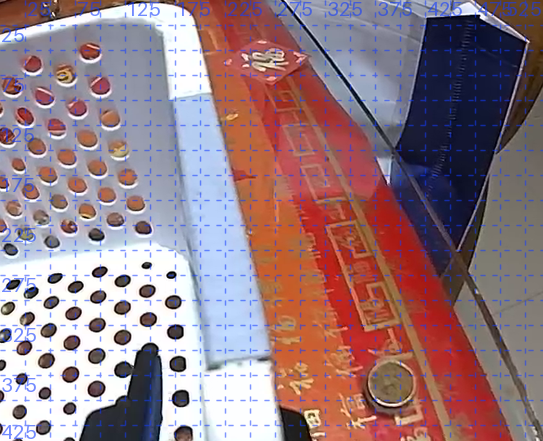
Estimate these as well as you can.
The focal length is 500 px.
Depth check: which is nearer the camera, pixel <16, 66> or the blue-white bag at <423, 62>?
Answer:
pixel <16, 66>
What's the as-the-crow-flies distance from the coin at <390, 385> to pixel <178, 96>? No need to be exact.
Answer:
about 148 millimetres
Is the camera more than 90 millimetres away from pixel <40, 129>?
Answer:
yes
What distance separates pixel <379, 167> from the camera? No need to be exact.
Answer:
about 292 millimetres
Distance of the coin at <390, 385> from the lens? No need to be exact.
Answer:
about 199 millimetres
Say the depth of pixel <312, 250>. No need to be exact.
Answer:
about 251 millimetres
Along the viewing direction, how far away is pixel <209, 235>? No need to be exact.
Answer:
about 89 millimetres
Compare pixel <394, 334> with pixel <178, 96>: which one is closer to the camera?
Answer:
pixel <178, 96>
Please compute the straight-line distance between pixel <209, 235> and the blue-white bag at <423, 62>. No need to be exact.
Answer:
about 443 millimetres
